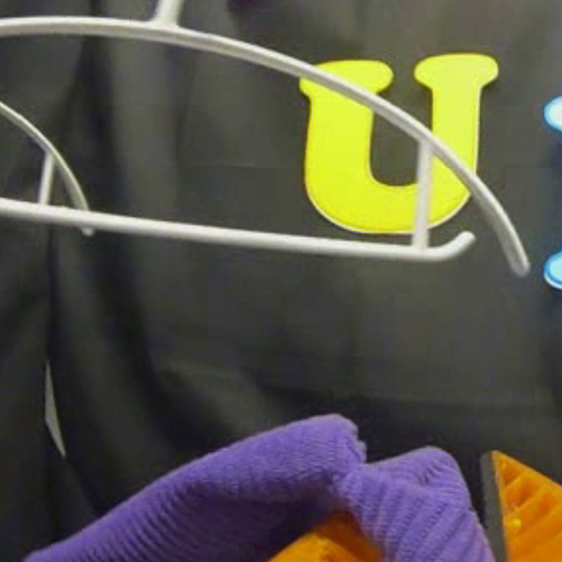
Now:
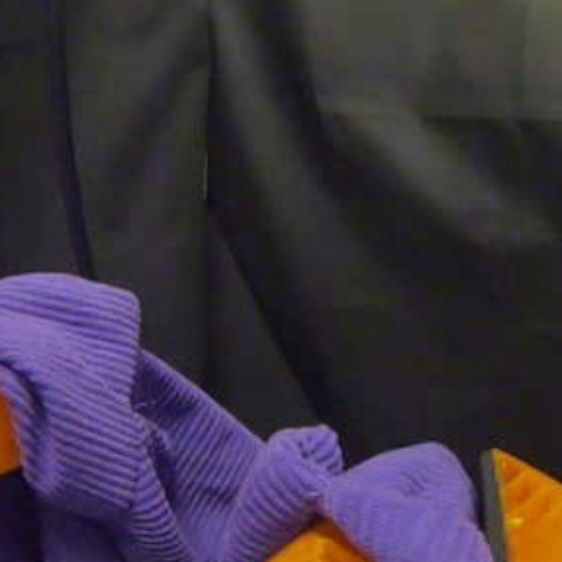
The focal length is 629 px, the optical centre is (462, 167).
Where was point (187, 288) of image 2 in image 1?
[32, 507]
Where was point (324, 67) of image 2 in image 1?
[159, 317]
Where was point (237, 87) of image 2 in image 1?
[79, 324]
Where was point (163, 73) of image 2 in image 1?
[7, 300]
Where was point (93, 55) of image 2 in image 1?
out of view
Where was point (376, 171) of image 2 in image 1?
[207, 432]
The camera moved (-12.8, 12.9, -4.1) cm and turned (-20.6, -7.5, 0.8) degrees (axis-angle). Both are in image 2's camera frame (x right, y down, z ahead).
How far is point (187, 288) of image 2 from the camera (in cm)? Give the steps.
Match in image 1: (32, 507)
Lens distortion: too large to triangulate
Depth ≈ 111.1 cm
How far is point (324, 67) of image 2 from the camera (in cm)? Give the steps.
Match in image 1: (159, 317)
Lens distortion: too large to triangulate
Depth ≈ 105.9 cm
